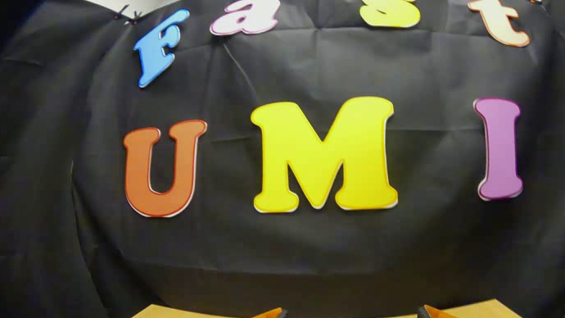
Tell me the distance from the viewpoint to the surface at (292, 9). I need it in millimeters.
608 mm
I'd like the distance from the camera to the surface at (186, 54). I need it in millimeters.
653 mm
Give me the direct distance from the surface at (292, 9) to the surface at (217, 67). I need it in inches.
10.4 in
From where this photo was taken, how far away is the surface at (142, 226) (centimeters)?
60.1 cm
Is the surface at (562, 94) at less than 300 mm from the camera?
nope
